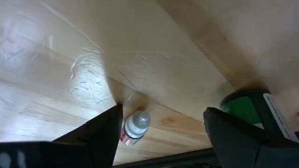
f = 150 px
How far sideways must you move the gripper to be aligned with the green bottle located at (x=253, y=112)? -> From here, 5.6 cm to the right.
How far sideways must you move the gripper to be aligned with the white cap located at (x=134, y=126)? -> From here, 2.2 cm to the left.
